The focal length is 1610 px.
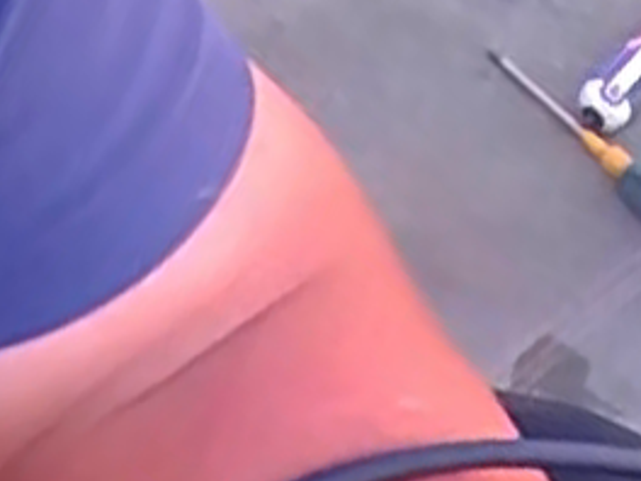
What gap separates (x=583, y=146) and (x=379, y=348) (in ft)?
2.57

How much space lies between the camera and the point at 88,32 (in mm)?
254

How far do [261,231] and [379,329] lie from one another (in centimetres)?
2.7

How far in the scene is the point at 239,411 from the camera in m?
0.27

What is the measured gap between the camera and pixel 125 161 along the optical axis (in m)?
0.26

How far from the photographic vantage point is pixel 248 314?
0.28 m

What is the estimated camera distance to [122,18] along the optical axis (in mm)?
262

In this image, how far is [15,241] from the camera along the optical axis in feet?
0.82

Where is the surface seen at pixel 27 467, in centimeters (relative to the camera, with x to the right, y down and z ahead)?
(-4.9, 3.9, 28.3)

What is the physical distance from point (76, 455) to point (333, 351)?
0.151 ft

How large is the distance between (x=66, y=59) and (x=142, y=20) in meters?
0.02

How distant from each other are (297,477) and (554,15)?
87.3cm

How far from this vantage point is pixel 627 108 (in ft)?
3.40

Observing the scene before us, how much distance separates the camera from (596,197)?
1022 millimetres

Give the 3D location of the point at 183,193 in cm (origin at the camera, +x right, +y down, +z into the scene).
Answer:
(-2.2, -0.8, 27.5)

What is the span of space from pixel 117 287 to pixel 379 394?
47mm

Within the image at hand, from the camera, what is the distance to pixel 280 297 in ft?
0.93

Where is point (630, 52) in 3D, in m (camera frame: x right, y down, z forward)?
(0.204, -0.126, 1.062)
